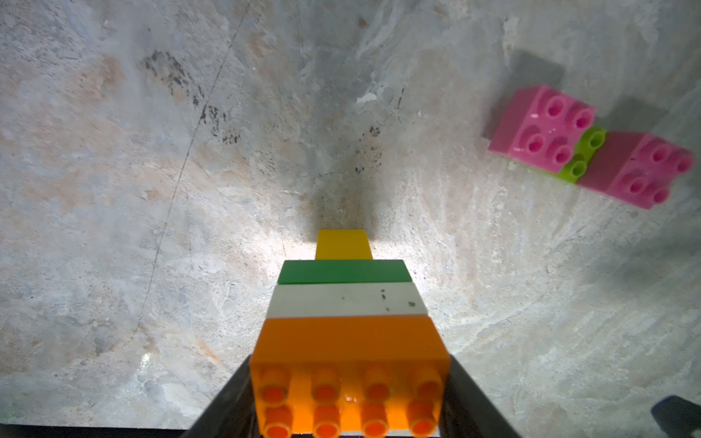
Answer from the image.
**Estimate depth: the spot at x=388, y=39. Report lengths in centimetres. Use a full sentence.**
The distance from the camera to the spot at x=388, y=39 is 13.2 centimetres.

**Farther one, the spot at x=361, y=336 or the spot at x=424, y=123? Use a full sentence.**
Of the spot at x=361, y=336 and the spot at x=424, y=123, the more distant from the viewpoint is the spot at x=424, y=123.

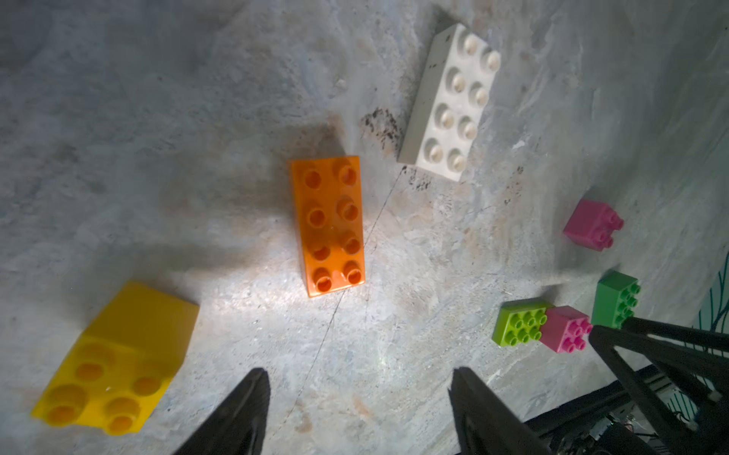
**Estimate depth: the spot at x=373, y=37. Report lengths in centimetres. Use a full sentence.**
The distance from the camera to the spot at x=373, y=37 is 12.5 centimetres.

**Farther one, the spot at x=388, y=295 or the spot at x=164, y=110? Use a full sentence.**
Of the spot at x=388, y=295 and the spot at x=164, y=110, the more distant from the viewpoint is the spot at x=388, y=295.

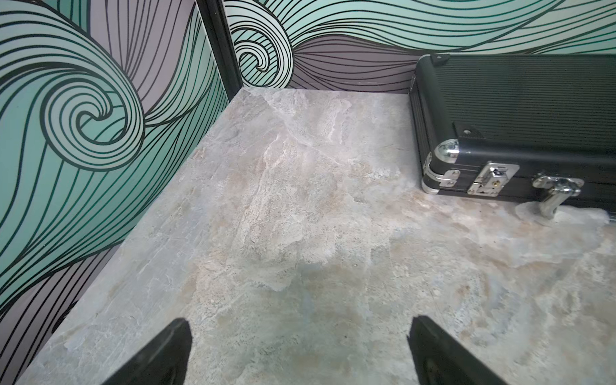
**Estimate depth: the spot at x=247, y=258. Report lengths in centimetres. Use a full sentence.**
The distance from the camera to the spot at x=247, y=258 is 23.1 centimetres.

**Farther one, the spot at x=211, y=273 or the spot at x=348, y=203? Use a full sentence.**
Of the spot at x=211, y=273 and the spot at x=348, y=203, the more distant from the viewpoint is the spot at x=348, y=203.

